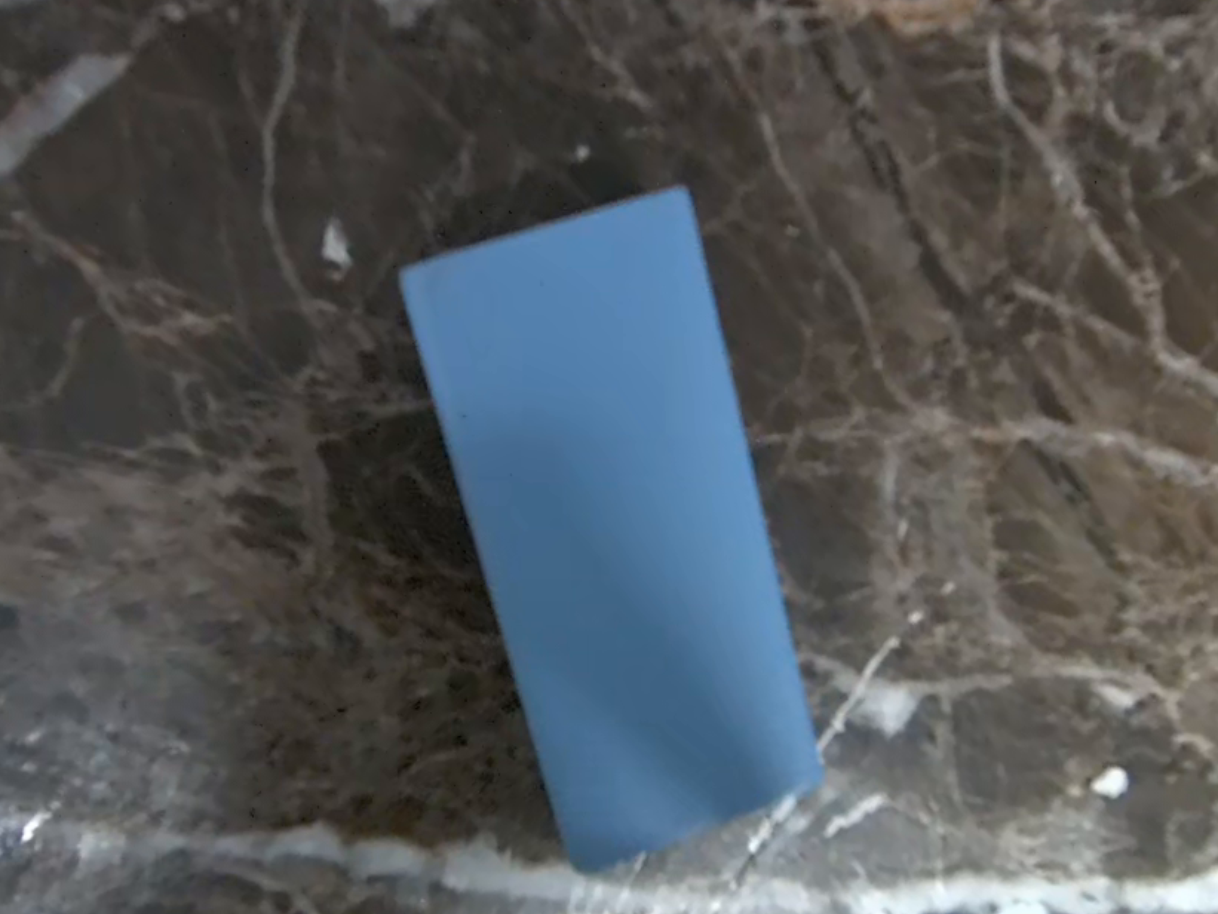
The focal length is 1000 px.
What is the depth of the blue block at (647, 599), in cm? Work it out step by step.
Physical size ≈ 6.0 cm
Endpoints: (540, 227), (713, 826)
Size in pixels = √((713 - 540)² + (826 - 227)²) = 623 px
Depth = focal length · physical size / size in pixels = 1000 · 6.0 / 623 = 9.6 cm
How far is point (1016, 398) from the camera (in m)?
0.12
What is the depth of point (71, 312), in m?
0.10
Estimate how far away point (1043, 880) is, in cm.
13.1
